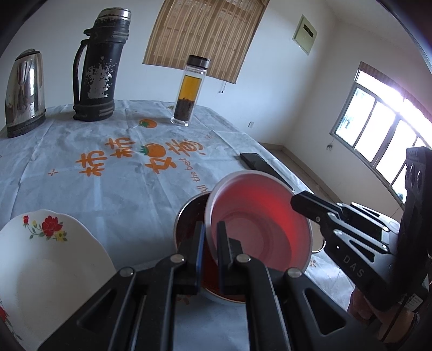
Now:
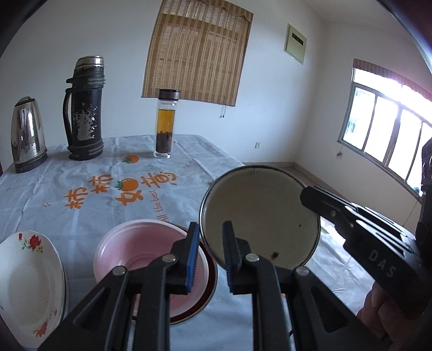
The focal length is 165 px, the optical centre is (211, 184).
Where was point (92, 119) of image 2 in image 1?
[109, 75]
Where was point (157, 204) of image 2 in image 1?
[192, 173]
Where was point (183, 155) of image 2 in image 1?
[201, 126]
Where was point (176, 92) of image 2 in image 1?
[206, 60]
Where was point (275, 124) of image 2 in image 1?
[271, 107]
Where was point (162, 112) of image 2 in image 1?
[188, 79]
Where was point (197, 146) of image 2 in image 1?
[210, 118]
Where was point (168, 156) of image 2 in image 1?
[186, 124]
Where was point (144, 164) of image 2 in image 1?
[164, 129]
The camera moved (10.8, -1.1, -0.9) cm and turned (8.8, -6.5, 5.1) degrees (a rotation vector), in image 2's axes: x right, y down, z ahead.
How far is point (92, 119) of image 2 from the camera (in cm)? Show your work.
In image 1: (109, 75)
Lens distortion: too large to triangulate
Depth by eye: about 37.5 cm
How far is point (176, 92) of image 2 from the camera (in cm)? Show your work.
In image 1: (206, 60)
Lens distortion: too large to triangulate
Depth by eye: about 42.1 cm
